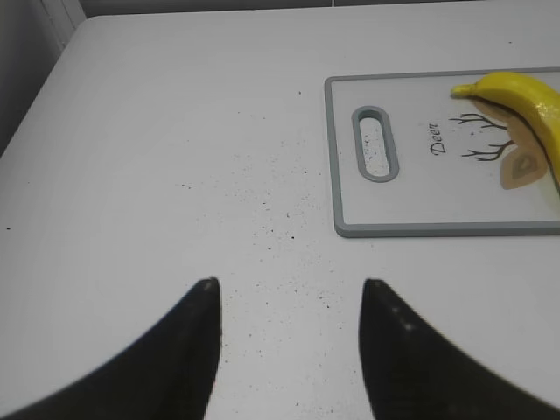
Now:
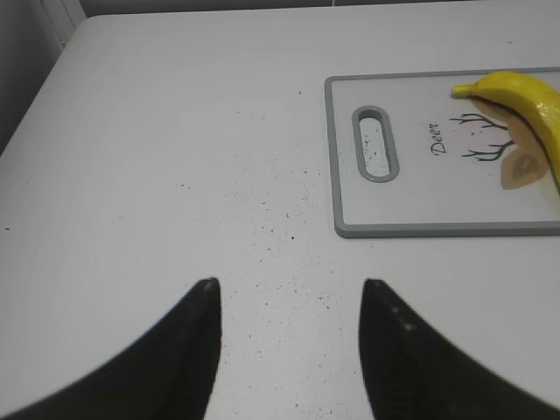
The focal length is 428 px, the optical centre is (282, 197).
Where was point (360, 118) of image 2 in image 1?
[359, 118]
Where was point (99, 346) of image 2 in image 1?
[99, 345]
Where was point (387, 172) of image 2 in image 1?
[387, 172]
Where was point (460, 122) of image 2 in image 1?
[460, 121]
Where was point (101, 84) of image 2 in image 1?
[101, 84]
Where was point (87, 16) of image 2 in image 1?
[87, 16]
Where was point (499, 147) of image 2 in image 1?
[498, 147]
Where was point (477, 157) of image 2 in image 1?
[476, 157]
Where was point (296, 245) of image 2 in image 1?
[296, 245]
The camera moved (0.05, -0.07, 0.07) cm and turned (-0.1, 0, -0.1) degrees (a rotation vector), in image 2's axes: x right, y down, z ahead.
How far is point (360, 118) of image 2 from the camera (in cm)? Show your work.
In image 1: (359, 118)
Lens distortion: small
Corrected for the turn = (359, 118) rotated by (0.1, 0, 0.1) degrees = (359, 117)
Disparity in x = 359 - 360 = -1 px, too small to triangulate
Depth ≈ 49.0 cm
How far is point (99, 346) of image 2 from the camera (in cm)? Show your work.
In image 1: (99, 345)
Lens distortion: small
Corrected for the turn = (99, 345) rotated by (0.1, 0, 0.1) degrees = (99, 344)
Disparity in y = 344 - 346 = -2 px, too small to triangulate
Depth ≈ 33.4 cm
